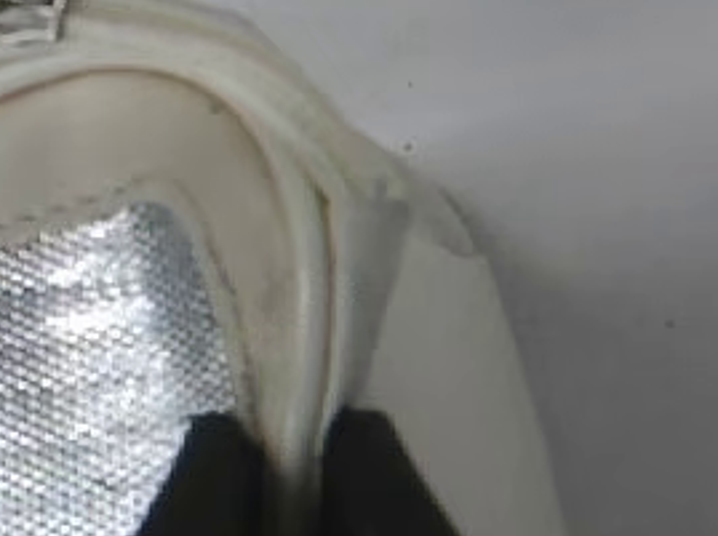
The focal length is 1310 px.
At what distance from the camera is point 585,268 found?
250 mm

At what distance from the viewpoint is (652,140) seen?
0.25 meters

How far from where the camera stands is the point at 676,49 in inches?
9.74

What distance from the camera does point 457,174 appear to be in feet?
0.85

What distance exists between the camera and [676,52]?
0.25 meters

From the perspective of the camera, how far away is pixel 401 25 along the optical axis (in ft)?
0.86

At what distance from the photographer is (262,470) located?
11.5cm
